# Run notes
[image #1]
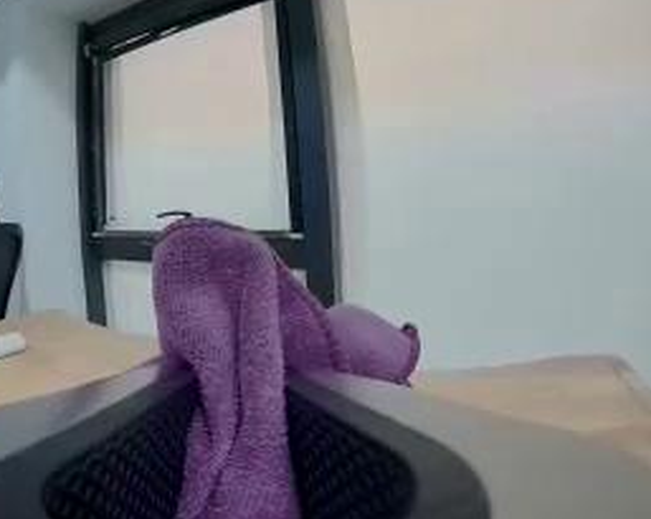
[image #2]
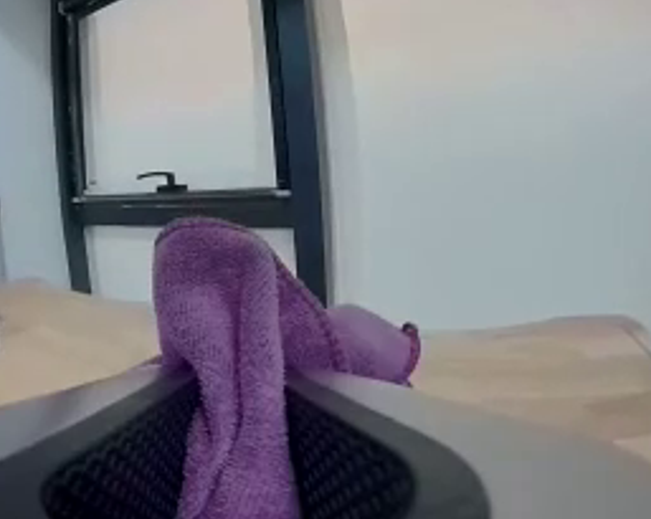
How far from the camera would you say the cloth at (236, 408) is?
About 9.9 centimeters from the camera.
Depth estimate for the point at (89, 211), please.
The depth is 112.8 centimeters.
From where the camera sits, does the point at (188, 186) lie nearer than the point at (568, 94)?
No.
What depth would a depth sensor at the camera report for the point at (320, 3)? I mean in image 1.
90.2 centimeters or so.
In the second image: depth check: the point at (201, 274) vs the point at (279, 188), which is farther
The point at (279, 188) is the farther one.
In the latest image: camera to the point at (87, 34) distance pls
That's 99.8 centimeters.
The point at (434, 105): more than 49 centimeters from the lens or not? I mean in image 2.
Yes.
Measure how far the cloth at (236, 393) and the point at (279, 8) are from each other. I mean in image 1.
Somewhere around 107.0 centimeters.
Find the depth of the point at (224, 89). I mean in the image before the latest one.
Depth: 104.7 centimeters.
